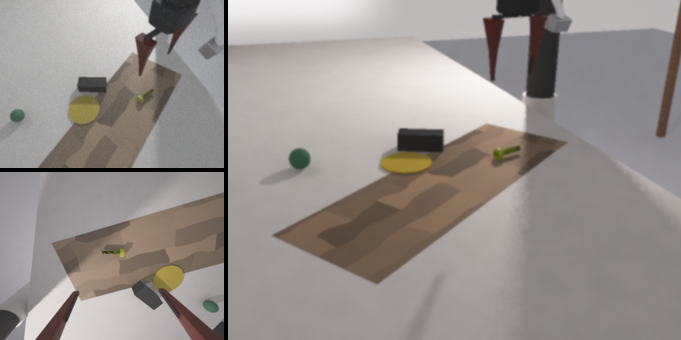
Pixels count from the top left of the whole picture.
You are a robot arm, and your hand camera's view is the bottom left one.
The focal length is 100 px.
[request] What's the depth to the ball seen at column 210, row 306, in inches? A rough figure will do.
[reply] It's 13 in away.
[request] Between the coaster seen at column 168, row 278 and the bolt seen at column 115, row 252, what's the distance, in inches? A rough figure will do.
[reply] roughly 8 in
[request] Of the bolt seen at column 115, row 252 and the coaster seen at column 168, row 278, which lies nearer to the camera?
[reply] The bolt, by the look of it.
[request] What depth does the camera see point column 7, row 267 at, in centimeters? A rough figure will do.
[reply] Around 97 cm.
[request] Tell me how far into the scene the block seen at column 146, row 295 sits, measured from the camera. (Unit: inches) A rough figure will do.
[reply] Roughly 11 in from the viewpoint.
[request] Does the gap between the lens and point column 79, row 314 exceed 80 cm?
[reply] no
